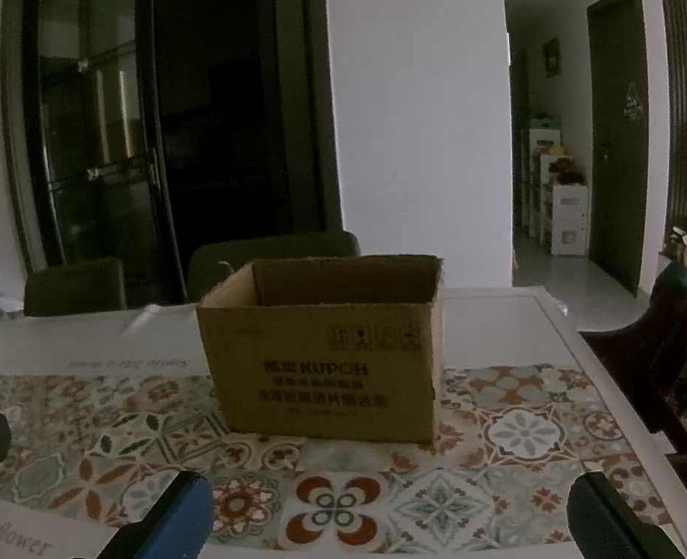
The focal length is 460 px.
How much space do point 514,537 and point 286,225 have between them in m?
1.590

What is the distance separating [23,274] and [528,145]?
384.6 cm

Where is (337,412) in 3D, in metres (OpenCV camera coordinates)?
(-0.007, 0.128, 0.431)

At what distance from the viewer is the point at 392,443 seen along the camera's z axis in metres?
0.431

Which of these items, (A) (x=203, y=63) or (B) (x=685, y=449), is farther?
(A) (x=203, y=63)

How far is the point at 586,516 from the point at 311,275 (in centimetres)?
47.3

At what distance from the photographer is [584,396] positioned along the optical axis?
0.458 m

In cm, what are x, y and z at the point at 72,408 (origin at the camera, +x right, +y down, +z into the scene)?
(-39.6, 16.9, 55.8)

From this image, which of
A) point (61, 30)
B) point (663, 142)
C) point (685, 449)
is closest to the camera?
point (685, 449)

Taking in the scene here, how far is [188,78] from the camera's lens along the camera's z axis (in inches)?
64.48

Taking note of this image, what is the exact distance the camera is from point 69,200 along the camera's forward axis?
6.030 feet

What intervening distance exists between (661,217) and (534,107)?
225.7 centimetres

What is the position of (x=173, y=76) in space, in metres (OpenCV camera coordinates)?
(-0.694, -0.831, 1.631)

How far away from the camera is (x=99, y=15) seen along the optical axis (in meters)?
1.549

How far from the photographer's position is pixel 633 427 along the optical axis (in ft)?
1.271

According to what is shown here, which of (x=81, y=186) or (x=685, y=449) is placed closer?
(x=685, y=449)

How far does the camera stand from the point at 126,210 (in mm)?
1826

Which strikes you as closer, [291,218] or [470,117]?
[470,117]

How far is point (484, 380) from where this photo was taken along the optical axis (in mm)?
523

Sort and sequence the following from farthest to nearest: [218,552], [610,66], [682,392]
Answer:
[610,66] → [682,392] → [218,552]

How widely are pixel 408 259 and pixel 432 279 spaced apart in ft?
0.114

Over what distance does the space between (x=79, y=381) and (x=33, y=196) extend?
1673mm

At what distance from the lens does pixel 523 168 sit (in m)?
3.761
